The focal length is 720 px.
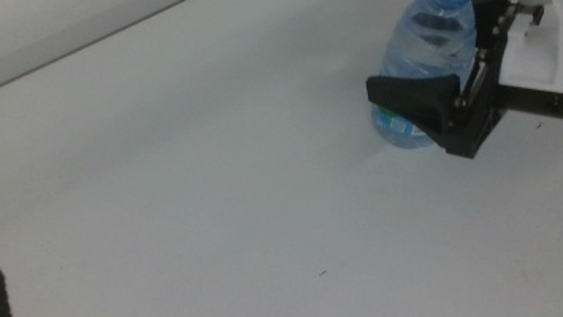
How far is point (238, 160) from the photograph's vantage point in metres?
0.57

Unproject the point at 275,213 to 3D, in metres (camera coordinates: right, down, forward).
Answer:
(-0.005, 0.041, 0.541)

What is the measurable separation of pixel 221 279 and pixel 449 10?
0.24 meters

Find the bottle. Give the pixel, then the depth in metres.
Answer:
[430,43], 0.497 metres

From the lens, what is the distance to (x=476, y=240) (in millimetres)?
533

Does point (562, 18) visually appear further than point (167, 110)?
No

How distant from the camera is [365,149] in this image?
22.70 inches

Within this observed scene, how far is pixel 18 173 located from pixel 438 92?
1.056ft

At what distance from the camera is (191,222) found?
1.753 ft

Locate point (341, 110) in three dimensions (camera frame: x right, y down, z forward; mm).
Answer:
(50, -41, 599)

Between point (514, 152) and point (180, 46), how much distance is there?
11.72 inches

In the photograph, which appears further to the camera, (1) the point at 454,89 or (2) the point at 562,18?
(1) the point at 454,89

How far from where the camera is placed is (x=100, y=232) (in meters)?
0.53

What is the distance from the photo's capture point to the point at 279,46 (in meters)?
0.64

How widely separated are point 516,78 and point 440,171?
0.12 m

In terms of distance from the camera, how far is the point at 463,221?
542 mm

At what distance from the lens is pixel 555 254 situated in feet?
1.73
